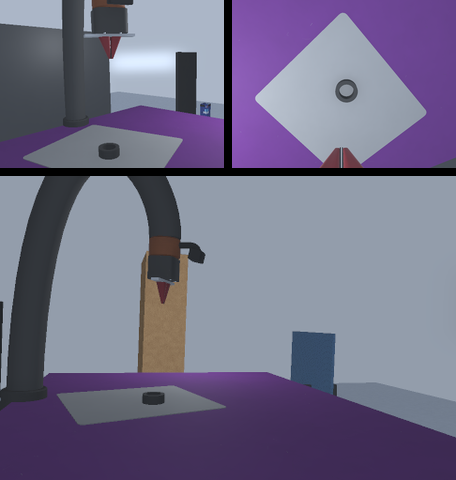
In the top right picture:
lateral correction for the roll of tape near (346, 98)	Right.
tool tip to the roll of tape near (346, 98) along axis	205 millimetres.
